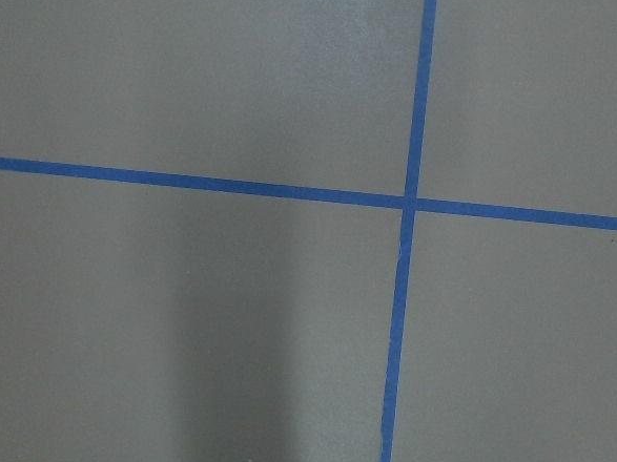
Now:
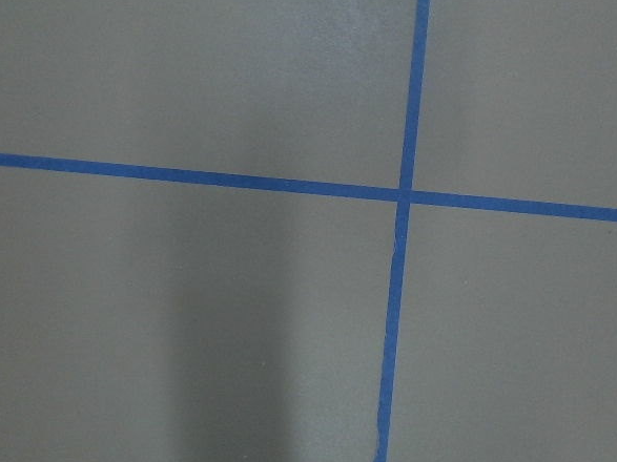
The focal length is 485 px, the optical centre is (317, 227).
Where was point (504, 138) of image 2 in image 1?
[508, 147]
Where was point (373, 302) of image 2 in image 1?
[378, 309]
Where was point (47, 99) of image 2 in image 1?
[57, 105]
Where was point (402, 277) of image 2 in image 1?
[406, 284]
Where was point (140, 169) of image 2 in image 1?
[148, 175]
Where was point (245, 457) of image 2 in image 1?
[250, 461]
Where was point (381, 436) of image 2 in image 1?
[384, 441]
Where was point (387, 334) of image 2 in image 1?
[391, 340]
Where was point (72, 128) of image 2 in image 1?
[81, 134]
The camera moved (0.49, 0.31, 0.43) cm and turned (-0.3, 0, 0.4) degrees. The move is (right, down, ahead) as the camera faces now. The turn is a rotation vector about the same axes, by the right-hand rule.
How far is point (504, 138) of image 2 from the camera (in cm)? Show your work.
Same point in image 1: (508, 147)
Lens distortion: small
Corrected for the turn = (508, 147) rotated by (0.3, 0, -0.4) degrees = (508, 143)
Disparity in y = 143 − 138 = 5 px, too small to triangulate
Depth ≈ 38.6 cm
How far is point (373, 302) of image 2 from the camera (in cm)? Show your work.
Same point in image 1: (378, 309)
Lens distortion: small
Corrected for the turn = (378, 309) rotated by (0.3, 0, -0.4) degrees = (379, 306)
Disparity in x = 379 − 373 = 6 px, too small to triangulate
Depth ≈ 39.0 cm
